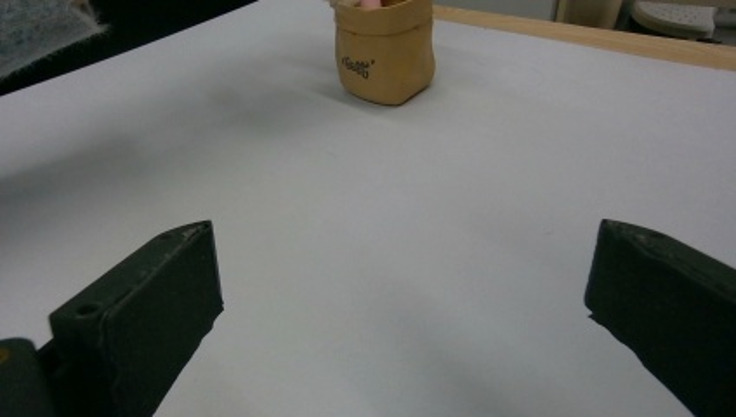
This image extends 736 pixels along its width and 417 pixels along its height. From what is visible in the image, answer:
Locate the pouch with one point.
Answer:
(386, 51)

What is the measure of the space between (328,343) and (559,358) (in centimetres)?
9.5

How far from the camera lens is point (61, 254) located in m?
0.238

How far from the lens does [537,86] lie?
30.1 cm

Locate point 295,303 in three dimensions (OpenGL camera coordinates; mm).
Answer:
(-35, -47, -186)

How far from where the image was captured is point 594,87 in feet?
0.942

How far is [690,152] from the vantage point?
8.69 inches

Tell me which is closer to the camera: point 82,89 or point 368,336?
point 368,336

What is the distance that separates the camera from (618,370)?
0.141 metres

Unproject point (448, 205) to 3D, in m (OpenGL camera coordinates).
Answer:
(0.047, 0.001, -0.219)

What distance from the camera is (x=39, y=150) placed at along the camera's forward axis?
0.348m

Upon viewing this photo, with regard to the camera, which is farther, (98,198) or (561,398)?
(98,198)

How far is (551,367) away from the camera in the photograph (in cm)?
14.6

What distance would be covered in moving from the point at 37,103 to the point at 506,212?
52.4cm

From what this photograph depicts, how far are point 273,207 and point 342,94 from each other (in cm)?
14.6

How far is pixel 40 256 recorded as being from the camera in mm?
240

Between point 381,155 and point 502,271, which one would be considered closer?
point 502,271

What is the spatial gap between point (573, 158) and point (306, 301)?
181 mm
